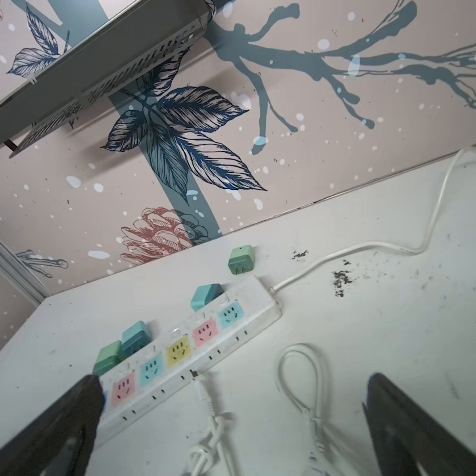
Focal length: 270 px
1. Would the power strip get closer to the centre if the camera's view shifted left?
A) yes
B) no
A)
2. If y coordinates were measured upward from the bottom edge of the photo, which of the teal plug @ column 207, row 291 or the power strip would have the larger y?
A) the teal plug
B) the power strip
A)
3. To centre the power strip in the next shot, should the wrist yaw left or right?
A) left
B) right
A)
